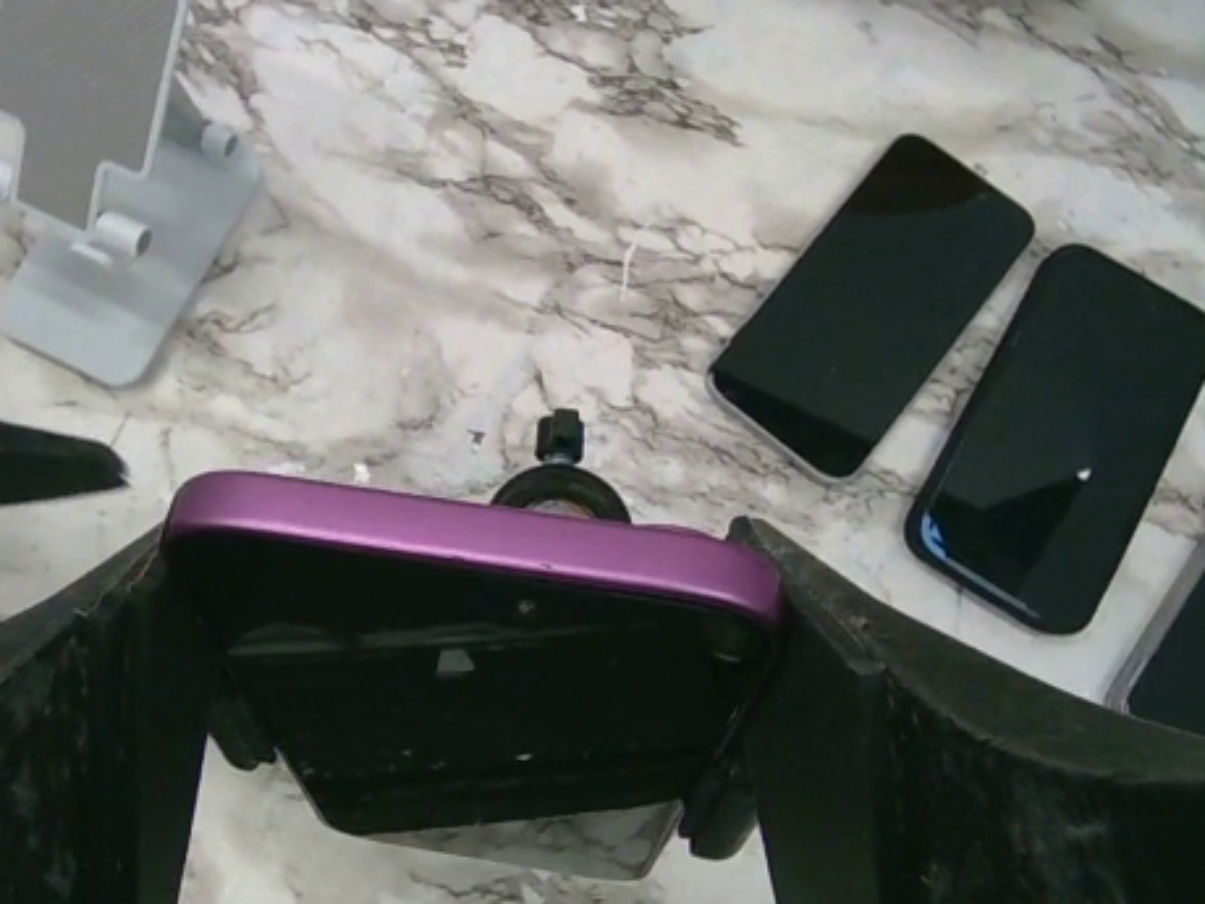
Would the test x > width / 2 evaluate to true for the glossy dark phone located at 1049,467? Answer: yes
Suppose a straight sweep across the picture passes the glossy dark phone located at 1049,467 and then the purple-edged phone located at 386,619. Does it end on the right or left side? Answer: left
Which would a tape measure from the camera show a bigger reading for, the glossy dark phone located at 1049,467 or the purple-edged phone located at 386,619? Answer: the glossy dark phone
